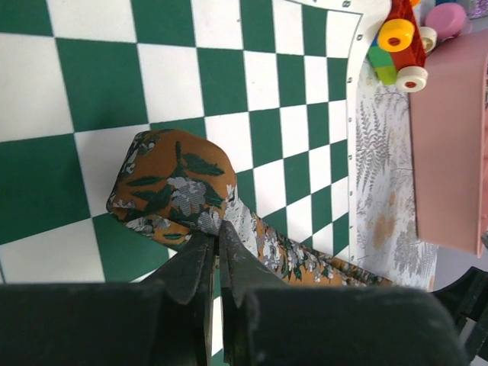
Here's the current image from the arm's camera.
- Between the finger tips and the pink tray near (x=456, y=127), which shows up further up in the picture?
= the pink tray near (x=456, y=127)
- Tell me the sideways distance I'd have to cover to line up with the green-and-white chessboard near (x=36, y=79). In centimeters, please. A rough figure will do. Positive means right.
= -7
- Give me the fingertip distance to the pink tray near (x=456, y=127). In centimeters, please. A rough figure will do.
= 42
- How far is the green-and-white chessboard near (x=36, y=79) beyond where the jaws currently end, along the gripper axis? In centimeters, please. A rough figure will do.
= 3
